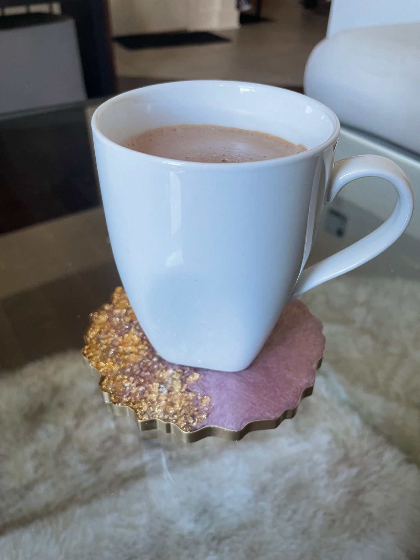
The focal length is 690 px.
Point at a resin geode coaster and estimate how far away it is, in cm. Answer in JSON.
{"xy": [202, 388], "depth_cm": 28.7}
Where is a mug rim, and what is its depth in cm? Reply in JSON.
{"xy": [220, 165], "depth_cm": 22.9}
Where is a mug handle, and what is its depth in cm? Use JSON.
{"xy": [372, 238], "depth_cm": 28.5}
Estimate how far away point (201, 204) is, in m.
0.24
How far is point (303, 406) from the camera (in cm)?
28.8
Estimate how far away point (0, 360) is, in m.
0.30
